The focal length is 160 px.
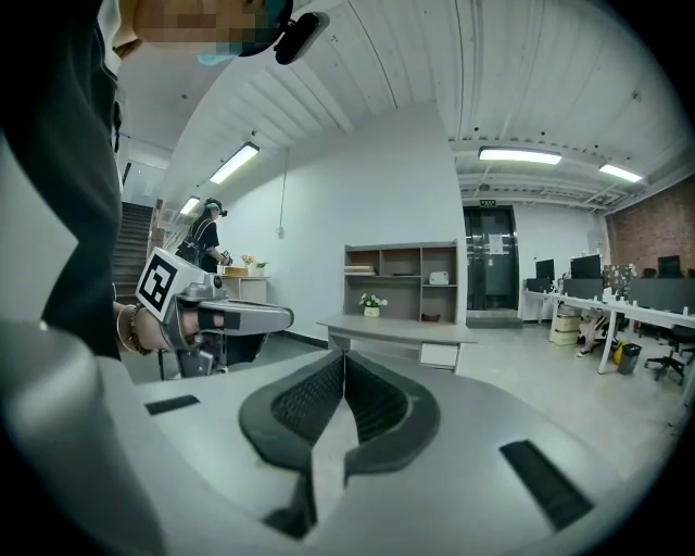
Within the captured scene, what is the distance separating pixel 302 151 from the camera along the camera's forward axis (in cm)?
189.6

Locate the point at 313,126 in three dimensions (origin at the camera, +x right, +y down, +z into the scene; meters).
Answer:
(-0.419, -1.848, 1.669)

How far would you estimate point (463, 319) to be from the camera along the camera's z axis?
1066 mm

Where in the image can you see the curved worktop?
(395, 326)

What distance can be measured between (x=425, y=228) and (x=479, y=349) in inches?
84.79

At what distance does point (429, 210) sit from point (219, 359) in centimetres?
149.6

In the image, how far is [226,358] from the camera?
7.01 inches

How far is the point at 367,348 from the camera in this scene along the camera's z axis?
1.414 meters

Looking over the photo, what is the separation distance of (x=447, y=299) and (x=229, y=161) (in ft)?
9.573

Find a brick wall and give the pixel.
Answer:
[652,232]

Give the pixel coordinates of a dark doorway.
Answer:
(491, 266)

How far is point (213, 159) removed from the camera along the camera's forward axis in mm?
1910

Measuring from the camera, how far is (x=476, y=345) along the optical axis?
204.9 cm

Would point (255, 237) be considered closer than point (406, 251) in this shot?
No

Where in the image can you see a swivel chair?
[669, 359]

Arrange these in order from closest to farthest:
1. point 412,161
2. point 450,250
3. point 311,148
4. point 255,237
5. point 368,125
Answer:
point 450,250 < point 412,161 < point 368,125 < point 311,148 < point 255,237

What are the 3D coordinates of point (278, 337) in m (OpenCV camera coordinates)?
(-0.857, 0.836, 1.913)

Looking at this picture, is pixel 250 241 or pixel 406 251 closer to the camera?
pixel 406 251

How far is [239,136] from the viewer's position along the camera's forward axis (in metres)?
1.606

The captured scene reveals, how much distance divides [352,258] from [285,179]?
5.065 ft

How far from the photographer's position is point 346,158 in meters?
1.582
